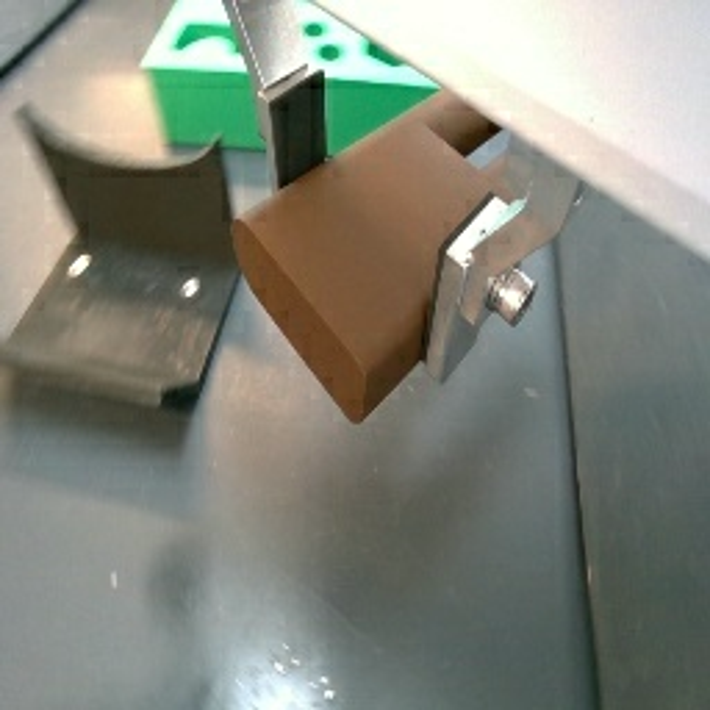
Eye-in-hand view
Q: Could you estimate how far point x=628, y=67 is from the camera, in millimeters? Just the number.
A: 58
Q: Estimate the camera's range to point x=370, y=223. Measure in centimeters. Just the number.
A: 13.7
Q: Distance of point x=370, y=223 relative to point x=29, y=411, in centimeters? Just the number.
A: 21.8
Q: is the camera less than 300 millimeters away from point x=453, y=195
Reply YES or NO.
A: YES
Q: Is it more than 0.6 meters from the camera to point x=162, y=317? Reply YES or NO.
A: NO
